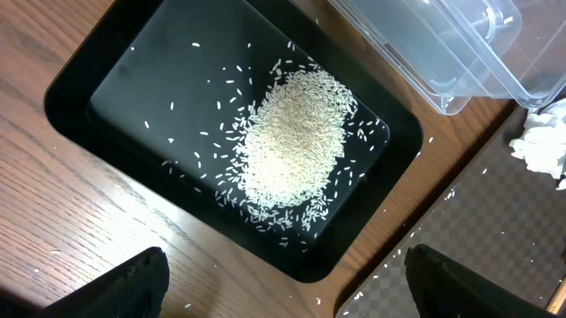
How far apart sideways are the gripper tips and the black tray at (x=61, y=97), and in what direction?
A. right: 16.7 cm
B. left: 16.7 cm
B
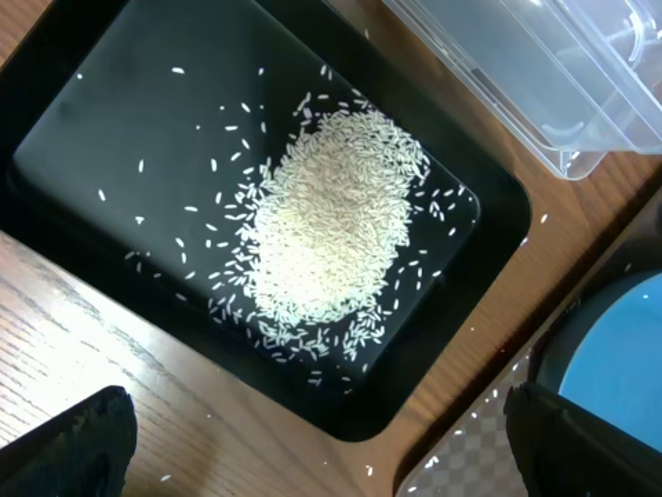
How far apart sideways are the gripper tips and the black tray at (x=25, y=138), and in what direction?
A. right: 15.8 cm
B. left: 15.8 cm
B
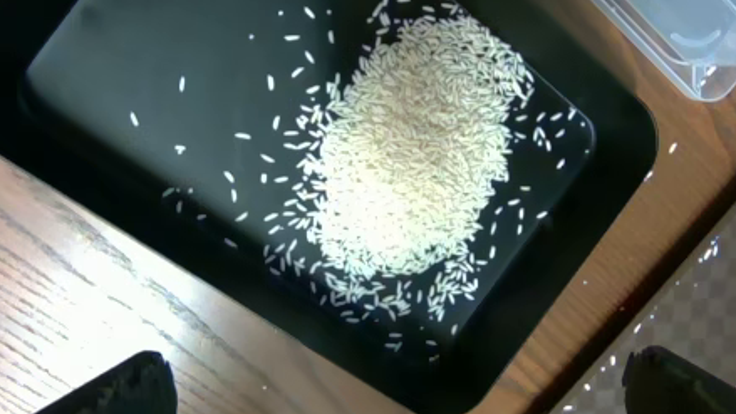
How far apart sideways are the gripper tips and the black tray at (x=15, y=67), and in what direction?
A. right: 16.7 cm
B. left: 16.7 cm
B
